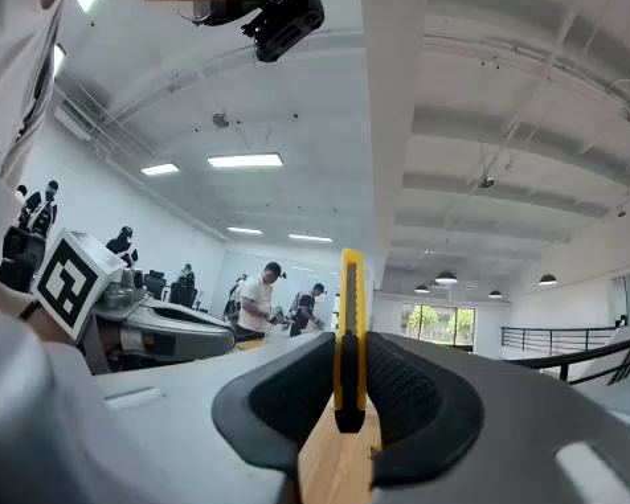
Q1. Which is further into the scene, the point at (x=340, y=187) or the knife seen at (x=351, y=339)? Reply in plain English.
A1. The point at (x=340, y=187) sits farther back.

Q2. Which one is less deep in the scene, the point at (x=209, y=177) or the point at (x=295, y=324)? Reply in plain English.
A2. Going with the point at (x=295, y=324).

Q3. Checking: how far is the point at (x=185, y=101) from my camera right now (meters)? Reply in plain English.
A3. The camera is 2.5 m from the point at (x=185, y=101).

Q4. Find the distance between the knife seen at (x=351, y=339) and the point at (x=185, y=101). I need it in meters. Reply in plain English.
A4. roughly 4.0 m

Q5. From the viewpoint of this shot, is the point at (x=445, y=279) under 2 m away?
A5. nope

